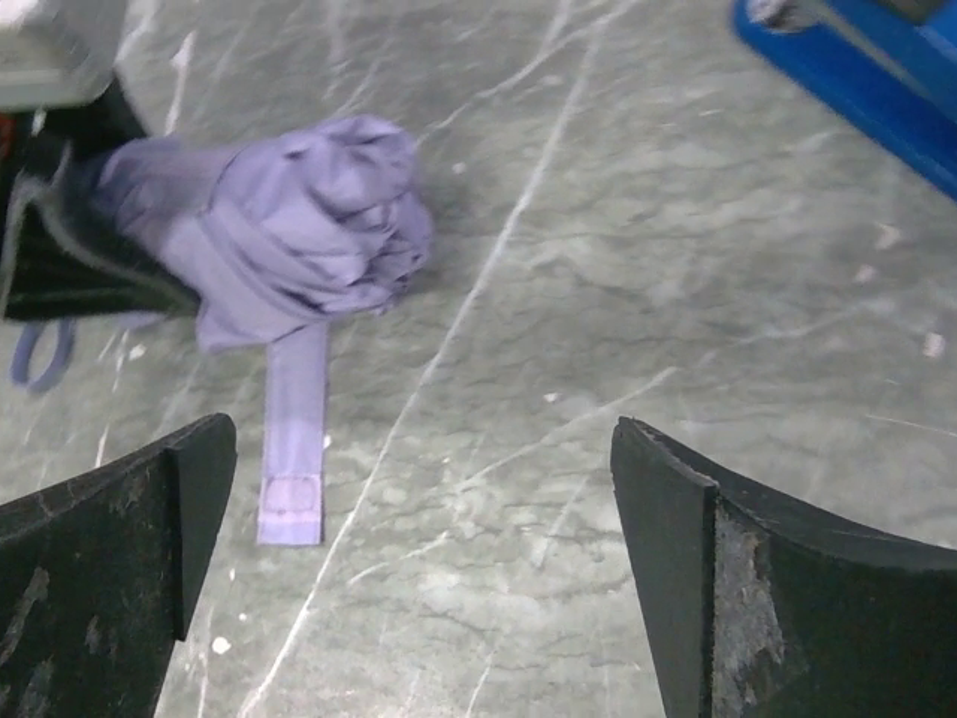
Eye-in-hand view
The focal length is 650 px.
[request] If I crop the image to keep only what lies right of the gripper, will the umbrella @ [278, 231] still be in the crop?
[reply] no
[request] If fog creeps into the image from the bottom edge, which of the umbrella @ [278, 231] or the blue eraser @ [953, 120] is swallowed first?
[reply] the umbrella
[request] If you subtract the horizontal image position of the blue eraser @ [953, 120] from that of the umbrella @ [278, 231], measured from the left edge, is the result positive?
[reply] no
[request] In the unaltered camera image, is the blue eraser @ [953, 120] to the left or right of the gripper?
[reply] right
